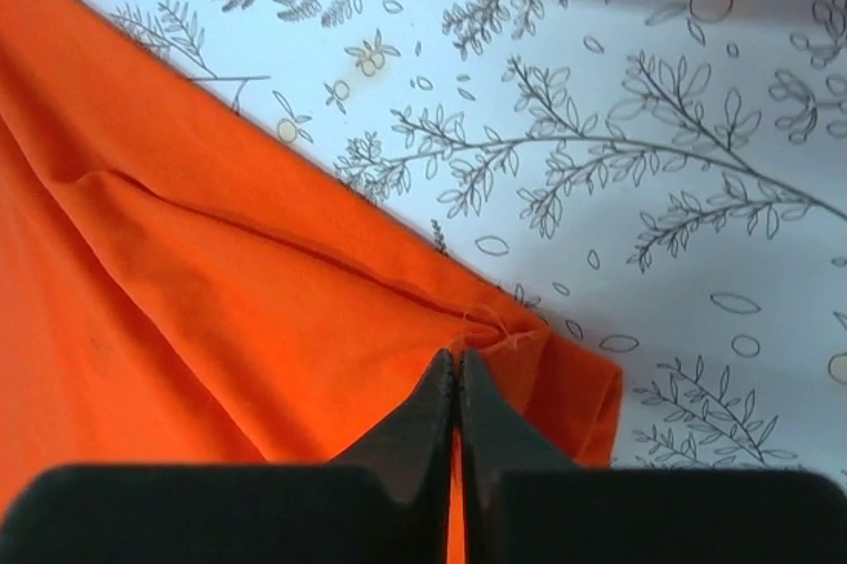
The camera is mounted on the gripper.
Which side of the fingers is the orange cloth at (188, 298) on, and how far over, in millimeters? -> left by 108 mm
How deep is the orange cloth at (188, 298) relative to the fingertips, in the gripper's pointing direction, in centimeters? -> roughly 6.7 cm
